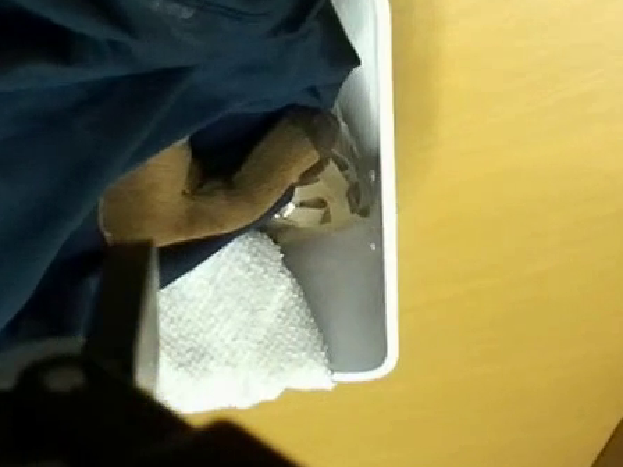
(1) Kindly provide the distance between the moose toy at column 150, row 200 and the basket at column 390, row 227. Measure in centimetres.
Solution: They're about 11.1 centimetres apart.
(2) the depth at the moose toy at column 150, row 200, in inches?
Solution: 18.4 inches or so.
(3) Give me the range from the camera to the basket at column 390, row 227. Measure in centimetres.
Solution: That's 47.5 centimetres.
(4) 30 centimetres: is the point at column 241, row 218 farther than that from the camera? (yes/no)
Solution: yes
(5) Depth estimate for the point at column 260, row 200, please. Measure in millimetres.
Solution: It's roughly 477 millimetres from the lens.
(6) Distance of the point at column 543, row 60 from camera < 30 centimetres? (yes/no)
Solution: no
